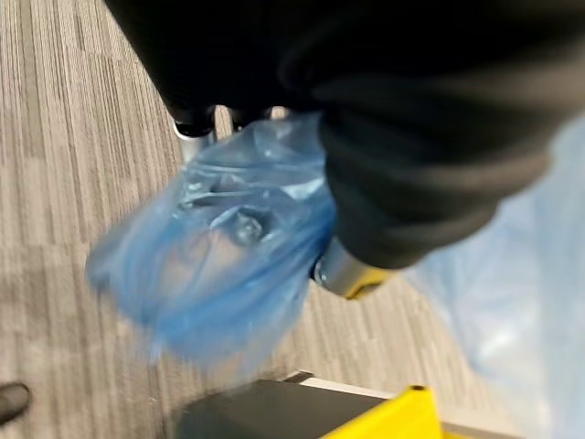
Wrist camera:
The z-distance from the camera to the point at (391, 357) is 40 inches.
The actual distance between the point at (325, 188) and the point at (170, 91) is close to 3 inches.
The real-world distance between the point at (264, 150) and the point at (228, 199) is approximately 1 inch.
